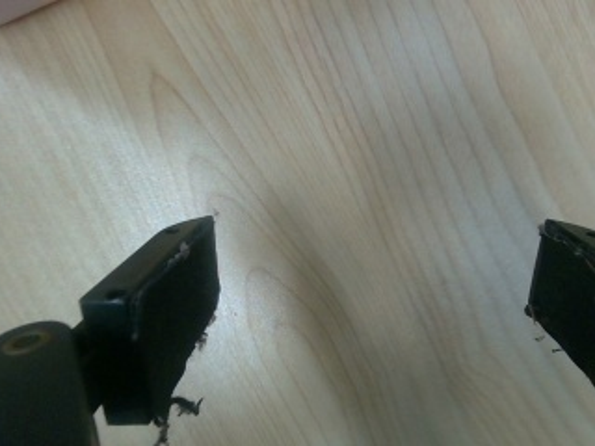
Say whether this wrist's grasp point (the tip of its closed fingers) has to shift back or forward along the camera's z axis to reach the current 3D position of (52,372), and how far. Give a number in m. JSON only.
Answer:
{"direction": "back", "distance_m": 0.054}

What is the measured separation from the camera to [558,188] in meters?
0.146

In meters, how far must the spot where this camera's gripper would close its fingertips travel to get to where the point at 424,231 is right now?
0.046

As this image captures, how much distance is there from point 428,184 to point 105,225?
116 millimetres

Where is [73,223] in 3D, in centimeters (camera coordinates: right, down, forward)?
(-7.7, 0.0, 14.7)

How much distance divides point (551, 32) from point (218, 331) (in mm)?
167

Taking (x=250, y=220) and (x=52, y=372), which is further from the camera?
(x=250, y=220)

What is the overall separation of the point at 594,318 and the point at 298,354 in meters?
0.100

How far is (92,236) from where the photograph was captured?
147 millimetres

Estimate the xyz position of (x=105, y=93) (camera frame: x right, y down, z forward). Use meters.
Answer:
(-0.066, -0.045, 0.145)

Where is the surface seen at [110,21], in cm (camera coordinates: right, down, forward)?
(-6.4, -6.9, 14.4)

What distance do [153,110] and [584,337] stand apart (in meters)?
0.142

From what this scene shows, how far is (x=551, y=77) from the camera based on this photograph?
0.474 ft

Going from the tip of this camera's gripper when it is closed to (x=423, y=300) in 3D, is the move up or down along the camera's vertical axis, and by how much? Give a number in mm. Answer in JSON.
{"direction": "down", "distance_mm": 23}

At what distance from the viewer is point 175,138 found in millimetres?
146

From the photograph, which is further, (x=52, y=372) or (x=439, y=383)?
(x=439, y=383)

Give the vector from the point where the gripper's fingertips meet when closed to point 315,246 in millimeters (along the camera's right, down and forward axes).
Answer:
(-12, 2, 36)

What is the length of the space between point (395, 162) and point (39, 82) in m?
0.126

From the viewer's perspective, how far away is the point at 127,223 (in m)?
0.147

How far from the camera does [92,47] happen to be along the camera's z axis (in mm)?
145

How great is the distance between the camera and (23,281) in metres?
0.148

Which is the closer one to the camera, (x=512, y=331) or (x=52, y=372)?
(x=52, y=372)

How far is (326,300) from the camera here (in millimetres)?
148

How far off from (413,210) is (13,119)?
5.60 inches

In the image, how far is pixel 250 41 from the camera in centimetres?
14.4
